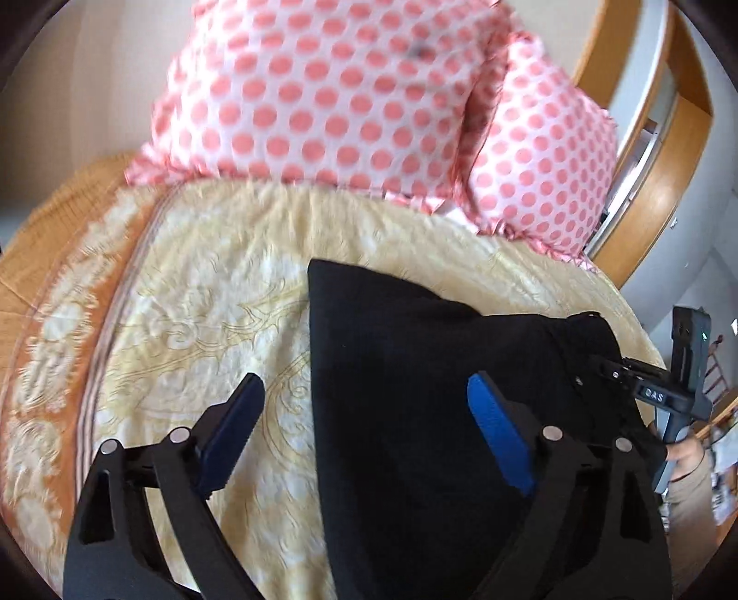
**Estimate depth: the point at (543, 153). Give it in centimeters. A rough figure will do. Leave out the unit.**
36

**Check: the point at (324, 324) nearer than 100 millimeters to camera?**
No.

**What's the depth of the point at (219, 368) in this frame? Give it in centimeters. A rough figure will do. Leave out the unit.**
15

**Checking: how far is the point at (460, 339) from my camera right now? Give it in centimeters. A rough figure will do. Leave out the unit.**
19

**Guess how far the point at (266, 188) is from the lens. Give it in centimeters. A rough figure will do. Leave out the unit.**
30

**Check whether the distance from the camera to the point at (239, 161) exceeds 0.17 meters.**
Yes.

